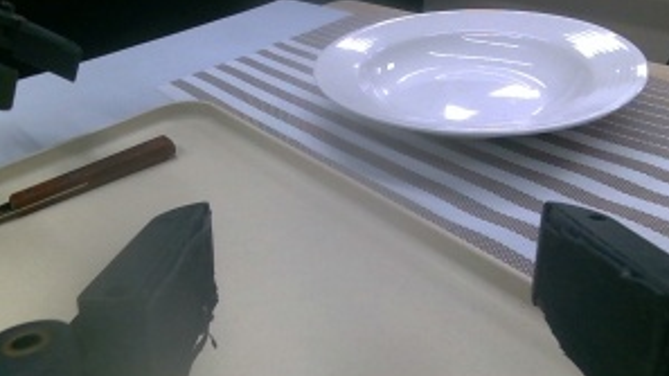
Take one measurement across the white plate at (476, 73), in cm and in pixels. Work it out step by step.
Real size ≈ 20.1 cm
Opposite edges: (316, 73), (645, 73)
Apparent size = 645 - 316 = 329 px
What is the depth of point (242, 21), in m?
0.563
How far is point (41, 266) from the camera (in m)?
0.243
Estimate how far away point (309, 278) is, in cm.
22.0
